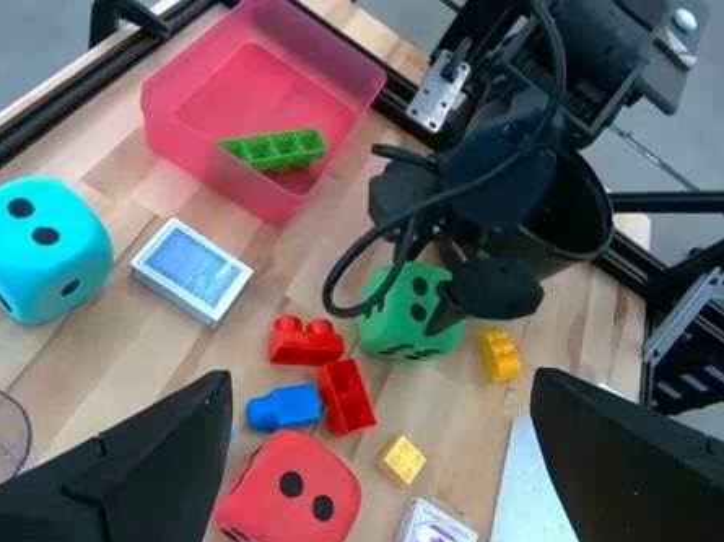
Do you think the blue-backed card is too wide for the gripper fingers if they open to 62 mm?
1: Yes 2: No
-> 1: Yes
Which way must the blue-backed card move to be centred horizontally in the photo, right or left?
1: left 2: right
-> 2: right
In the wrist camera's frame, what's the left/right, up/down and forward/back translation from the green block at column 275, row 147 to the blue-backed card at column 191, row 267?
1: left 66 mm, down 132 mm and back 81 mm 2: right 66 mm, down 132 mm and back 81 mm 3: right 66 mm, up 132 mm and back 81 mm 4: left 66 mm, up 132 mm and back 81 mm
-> 1: left 66 mm, down 132 mm and back 81 mm
